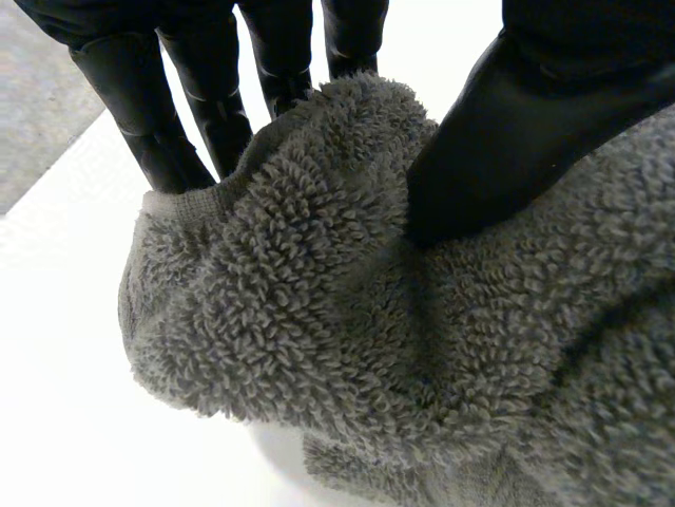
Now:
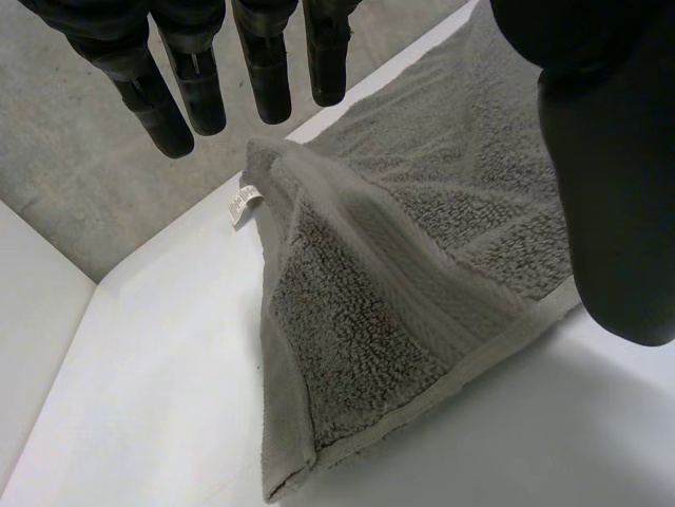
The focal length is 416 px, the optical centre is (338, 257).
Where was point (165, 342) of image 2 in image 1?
out of view
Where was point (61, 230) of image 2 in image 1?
out of view
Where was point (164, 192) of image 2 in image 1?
out of view
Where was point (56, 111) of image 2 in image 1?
out of view
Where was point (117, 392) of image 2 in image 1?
out of view
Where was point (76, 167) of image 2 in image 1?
out of view
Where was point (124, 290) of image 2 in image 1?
out of view
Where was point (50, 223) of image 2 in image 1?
out of view
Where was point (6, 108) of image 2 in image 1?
out of view
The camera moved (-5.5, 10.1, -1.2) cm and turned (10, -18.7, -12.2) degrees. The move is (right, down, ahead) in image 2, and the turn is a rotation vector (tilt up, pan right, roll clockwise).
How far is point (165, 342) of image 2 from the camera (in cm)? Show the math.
Same point in image 1: out of view, so can't triangulate
Depth: about 31.3 cm
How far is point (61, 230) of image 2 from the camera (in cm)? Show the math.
Same point in image 1: out of view, so can't triangulate
Depth: about 59.0 cm
